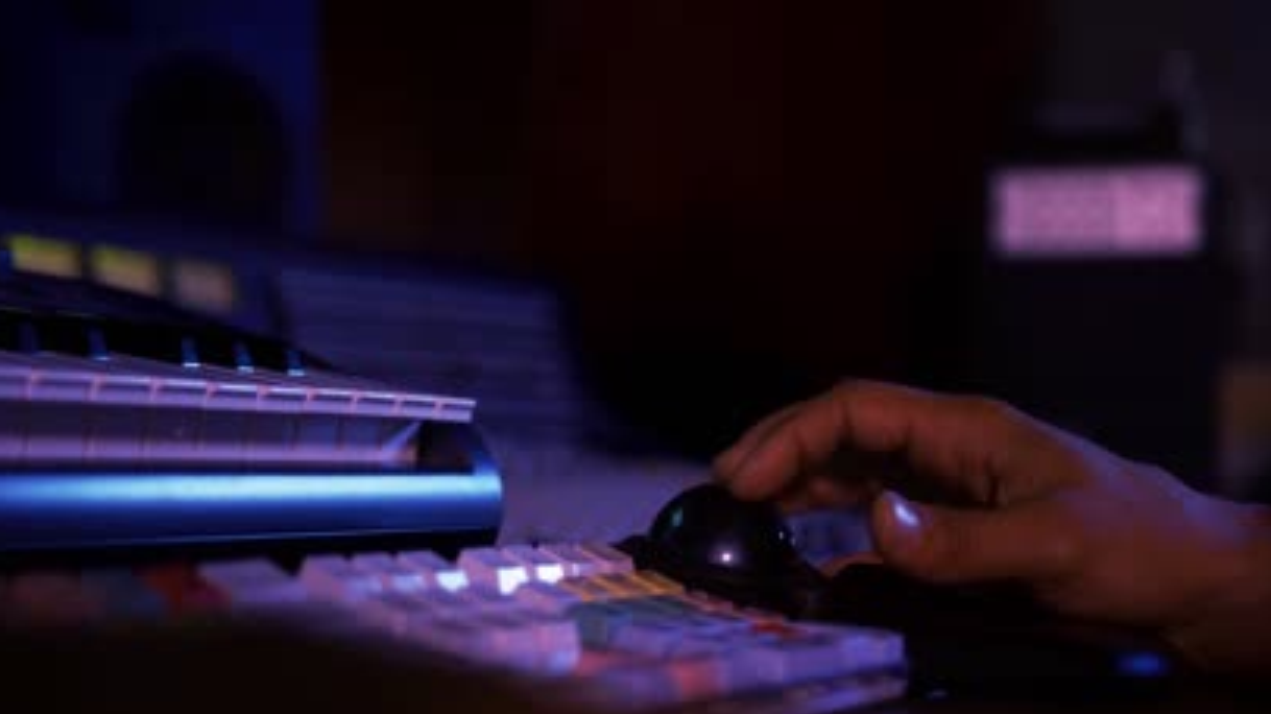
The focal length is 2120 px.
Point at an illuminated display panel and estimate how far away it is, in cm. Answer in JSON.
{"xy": [1097, 211], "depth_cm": 165.6}
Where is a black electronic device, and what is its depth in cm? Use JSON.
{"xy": [906, 605], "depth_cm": 71.4}
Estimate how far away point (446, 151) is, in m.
1.574
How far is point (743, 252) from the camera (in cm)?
175.2
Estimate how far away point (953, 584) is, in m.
0.756
